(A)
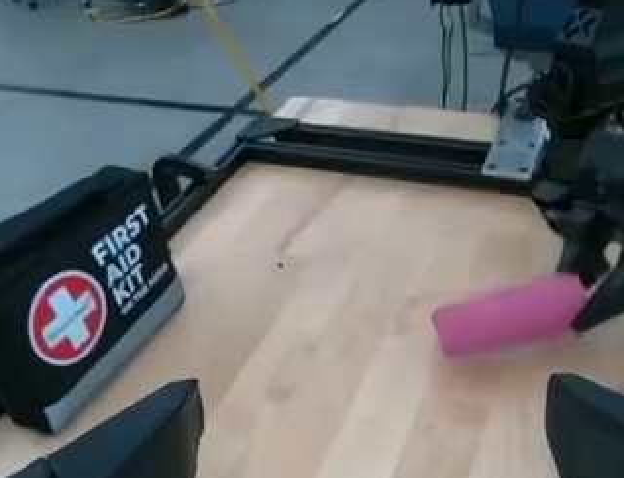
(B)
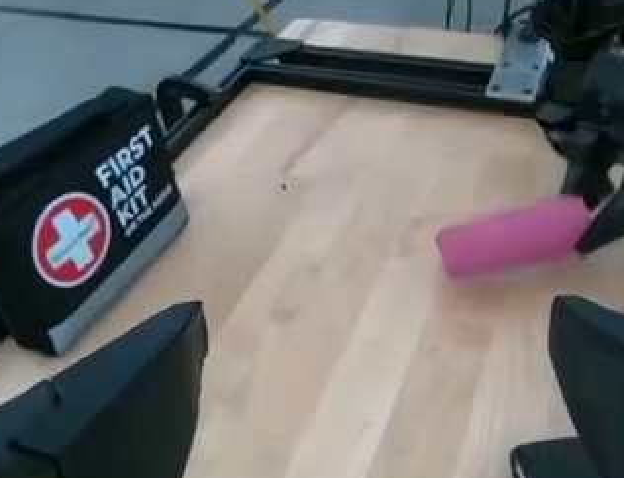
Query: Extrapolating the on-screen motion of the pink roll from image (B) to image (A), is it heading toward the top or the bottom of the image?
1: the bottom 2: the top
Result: 1
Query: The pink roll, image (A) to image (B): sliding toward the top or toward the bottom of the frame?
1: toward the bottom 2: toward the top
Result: 2
